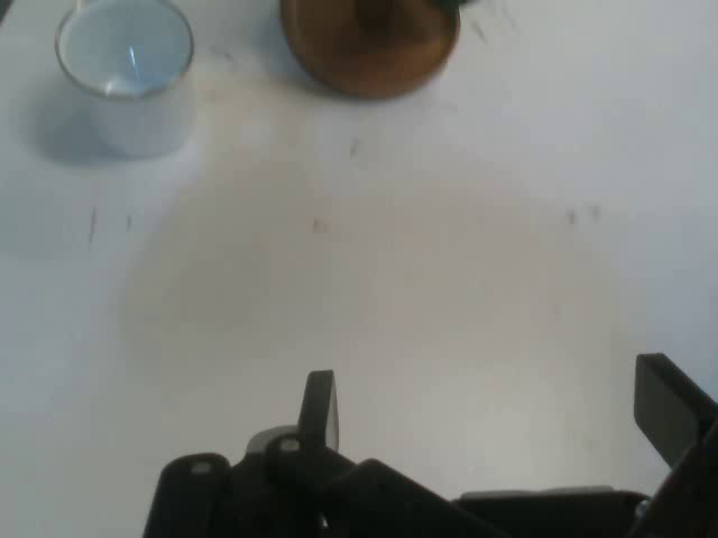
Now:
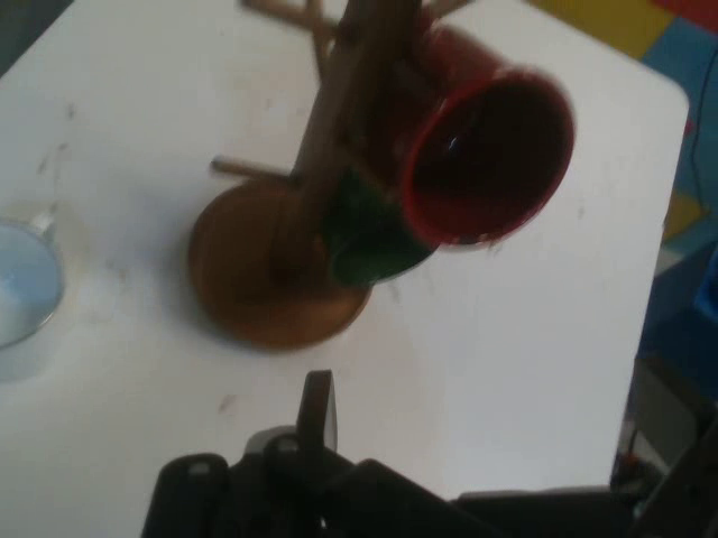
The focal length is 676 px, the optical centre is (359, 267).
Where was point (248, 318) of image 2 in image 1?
[350, 70]
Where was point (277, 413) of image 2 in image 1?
[399, 148]
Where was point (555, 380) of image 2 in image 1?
[651, 81]
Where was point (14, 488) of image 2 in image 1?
[188, 240]
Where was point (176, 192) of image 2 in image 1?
out of view
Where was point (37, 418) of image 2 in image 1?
[190, 182]
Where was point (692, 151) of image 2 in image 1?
out of view
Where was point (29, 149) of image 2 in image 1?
out of view
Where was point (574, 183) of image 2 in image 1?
out of view
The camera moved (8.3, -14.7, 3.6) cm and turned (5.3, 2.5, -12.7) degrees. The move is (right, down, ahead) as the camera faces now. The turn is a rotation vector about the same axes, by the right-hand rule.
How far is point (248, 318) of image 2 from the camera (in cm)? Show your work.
Match in image 1: (350, 70)
Lens distortion: small
With the camera's turn undone = (350, 70) rotated by (-5.3, -2.5, 12.7) degrees = (357, 135)
Disparity in y = 135 − 318 = -183 px
Pixels from centre = 135 − 267 = -132 px
Depth = (focal length × move down − pixels from centre × move ahead) ÷ disparity = (676 × (-14.7) − (-132) × 3.6) ÷ (-183) = (-9937.2 − (-475.2)) ÷ (-183) = -9462 ÷ (-183) = 51.7 cm
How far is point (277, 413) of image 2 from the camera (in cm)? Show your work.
Match in image 1: (399, 148)
Lens distortion: small
With the camera's turn undone = (399, 148) rotated by (-5.3, -2.5, 12.7) degrees = (387, 220)
Disparity in y = 220 − 413 = -193 px
Pixels from centre = 220 − 267 = -47 px
Depth = (focal length × move down − pixels from centre × move ahead) ÷ disparity = (676 × (-14.7) − (-47) × 3.6) ÷ (-193) = (-9937.2 − (-169.2)) ÷ (-193) = -9768 ÷ (-193) = 50.6 cm
